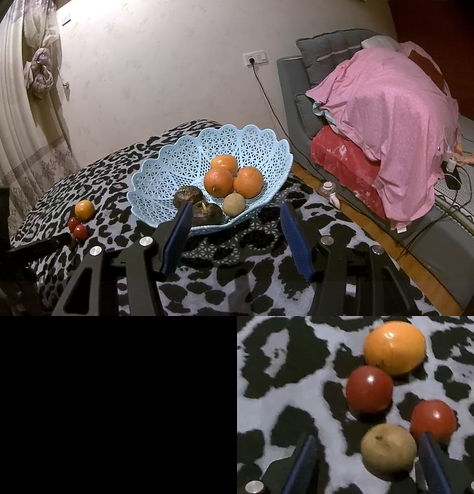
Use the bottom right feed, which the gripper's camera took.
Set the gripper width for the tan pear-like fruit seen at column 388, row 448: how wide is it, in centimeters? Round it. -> 3 cm
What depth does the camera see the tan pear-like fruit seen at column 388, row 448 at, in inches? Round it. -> 5 in
